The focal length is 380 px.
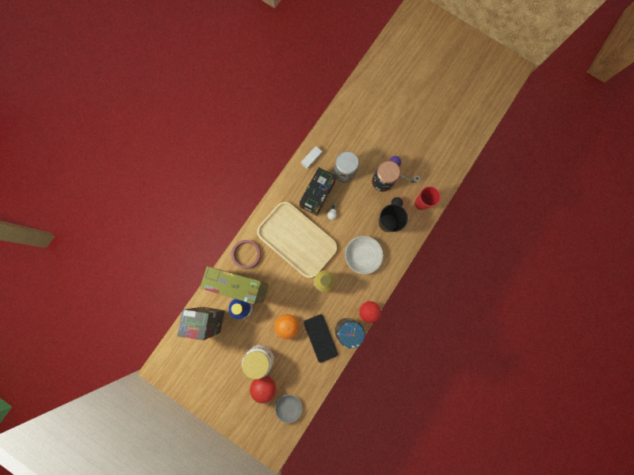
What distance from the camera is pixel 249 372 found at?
108.1cm

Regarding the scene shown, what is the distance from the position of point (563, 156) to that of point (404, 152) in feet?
3.932

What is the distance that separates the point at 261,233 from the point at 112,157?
1147mm

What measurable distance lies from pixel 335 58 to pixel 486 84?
3.080ft

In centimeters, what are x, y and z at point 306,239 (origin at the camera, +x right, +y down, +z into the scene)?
(-3.5, 0.7, 126.0)

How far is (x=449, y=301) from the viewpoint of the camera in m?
1.867

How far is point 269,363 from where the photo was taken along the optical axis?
1.087m

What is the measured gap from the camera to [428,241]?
1907 millimetres

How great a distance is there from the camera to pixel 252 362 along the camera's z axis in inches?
42.73

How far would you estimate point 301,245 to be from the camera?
4.124 ft

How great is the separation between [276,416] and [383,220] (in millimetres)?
705

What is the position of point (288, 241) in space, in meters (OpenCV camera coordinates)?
(-0.093, 0.012, 1.258)

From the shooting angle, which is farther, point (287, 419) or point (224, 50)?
point (224, 50)

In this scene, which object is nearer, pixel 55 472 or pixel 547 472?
pixel 55 472

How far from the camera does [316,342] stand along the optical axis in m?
1.209

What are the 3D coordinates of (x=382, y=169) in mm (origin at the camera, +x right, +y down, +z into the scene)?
(204, -212, 1190)

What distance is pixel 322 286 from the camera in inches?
44.44

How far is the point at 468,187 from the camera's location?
195.3 centimetres

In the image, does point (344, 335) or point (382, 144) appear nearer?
point (344, 335)

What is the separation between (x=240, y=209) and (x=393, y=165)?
3.115ft

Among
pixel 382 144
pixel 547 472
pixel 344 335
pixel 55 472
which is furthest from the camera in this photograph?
pixel 547 472

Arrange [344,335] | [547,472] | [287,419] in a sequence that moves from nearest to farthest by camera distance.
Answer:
1. [344,335]
2. [287,419]
3. [547,472]

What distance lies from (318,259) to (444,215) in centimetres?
94.8
